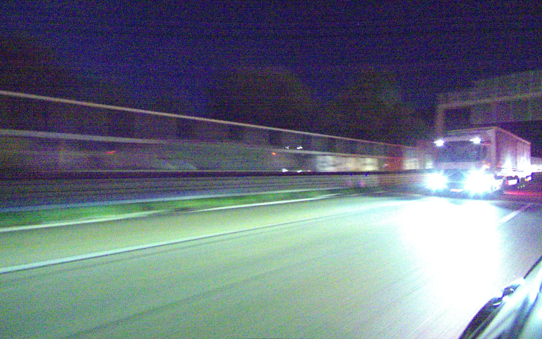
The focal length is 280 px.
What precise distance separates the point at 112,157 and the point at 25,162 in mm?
2331

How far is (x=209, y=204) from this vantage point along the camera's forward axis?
1040 cm

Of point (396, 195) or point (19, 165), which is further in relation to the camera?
point (396, 195)

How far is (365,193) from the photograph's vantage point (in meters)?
16.6

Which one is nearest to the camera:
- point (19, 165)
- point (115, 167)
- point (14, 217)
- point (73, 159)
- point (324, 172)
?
point (14, 217)

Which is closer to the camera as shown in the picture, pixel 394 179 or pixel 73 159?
pixel 73 159

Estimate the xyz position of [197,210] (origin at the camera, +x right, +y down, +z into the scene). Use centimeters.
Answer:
(-253, 136, 962)

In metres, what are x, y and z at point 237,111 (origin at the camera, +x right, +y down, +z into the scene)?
(-2.34, -3.87, 19.34)

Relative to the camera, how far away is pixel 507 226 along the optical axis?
7398 mm

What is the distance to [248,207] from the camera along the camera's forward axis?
413 inches

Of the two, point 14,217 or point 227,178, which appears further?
point 227,178

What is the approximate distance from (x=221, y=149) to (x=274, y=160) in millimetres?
3373

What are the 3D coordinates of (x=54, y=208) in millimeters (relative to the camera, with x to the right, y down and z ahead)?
(-5624, 986, 7239)

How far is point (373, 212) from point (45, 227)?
9427mm

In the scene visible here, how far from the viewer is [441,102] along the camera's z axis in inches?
1123

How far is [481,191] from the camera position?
48.6 ft

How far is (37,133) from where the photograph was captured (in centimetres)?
842

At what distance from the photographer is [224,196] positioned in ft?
36.9

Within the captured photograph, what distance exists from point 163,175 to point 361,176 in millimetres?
11468

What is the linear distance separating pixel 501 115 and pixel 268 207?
87.1 feet

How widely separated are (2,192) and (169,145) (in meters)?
5.24

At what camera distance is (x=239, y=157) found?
13326mm

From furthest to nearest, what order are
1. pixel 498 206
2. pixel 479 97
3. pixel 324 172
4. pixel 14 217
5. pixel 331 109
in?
pixel 479 97, pixel 331 109, pixel 324 172, pixel 498 206, pixel 14 217
